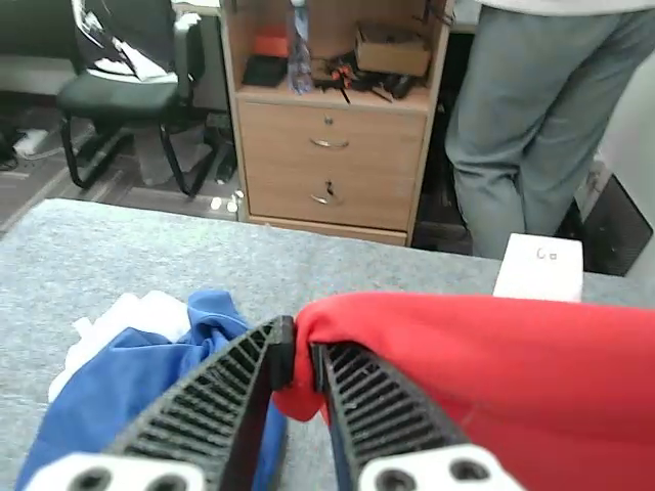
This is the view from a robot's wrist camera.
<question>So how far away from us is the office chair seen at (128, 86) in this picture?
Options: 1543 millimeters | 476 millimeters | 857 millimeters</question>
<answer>1543 millimeters</answer>
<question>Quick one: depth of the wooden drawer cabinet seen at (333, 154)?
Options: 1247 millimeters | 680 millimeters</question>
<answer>1247 millimeters</answer>
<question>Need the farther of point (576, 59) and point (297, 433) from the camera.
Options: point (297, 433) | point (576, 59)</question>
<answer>point (576, 59)</answer>
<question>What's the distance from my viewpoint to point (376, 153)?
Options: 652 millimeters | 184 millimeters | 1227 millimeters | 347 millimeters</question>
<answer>1227 millimeters</answer>
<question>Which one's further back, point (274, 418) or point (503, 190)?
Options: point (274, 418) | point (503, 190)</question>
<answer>point (503, 190)</answer>
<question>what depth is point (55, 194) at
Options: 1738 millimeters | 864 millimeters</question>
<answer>1738 millimeters</answer>
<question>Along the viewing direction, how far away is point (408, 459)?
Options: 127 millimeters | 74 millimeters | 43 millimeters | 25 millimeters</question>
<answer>74 millimeters</answer>
